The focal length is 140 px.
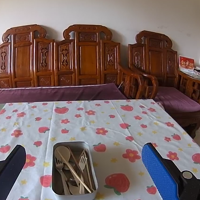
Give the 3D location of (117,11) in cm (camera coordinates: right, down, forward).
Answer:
(22.6, -98.8, 138.9)

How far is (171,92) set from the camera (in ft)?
4.713

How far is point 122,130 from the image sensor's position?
650mm

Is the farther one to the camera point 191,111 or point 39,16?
point 39,16

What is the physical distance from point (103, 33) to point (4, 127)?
4.279ft

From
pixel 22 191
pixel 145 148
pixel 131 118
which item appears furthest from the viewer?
pixel 131 118

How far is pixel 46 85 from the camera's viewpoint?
4.720 ft

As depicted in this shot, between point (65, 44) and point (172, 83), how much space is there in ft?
4.457

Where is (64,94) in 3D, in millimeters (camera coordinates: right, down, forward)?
(-313, -48, 1243)

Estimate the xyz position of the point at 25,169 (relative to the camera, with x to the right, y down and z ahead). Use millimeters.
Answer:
(-242, 233, 396)

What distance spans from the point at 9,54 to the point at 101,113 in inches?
48.69

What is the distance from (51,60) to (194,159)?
56.89 inches

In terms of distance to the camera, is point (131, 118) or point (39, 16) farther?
point (39, 16)

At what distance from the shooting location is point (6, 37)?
4.028 ft

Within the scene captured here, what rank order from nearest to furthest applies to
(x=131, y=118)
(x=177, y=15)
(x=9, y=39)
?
(x=131, y=118) < (x=9, y=39) < (x=177, y=15)

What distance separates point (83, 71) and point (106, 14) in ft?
2.302

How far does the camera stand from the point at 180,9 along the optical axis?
4.795 feet

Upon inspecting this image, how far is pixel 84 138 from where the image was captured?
58.3 centimetres

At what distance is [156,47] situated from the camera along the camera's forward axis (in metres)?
1.563

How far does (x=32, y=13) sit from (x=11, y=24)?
10.23 inches

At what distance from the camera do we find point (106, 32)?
142.1 cm

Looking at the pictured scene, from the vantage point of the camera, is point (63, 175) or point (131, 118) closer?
point (63, 175)

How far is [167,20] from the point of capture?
150.4 cm
